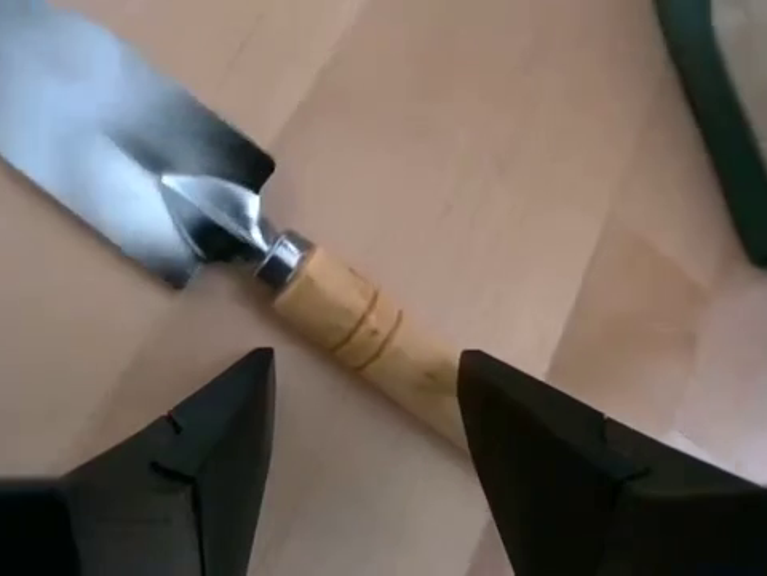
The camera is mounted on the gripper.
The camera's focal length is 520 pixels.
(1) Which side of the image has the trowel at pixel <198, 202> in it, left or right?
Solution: Left.
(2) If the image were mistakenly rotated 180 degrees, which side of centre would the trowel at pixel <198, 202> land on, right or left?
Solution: Right.
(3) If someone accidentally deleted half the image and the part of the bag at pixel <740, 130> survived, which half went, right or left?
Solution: Left.
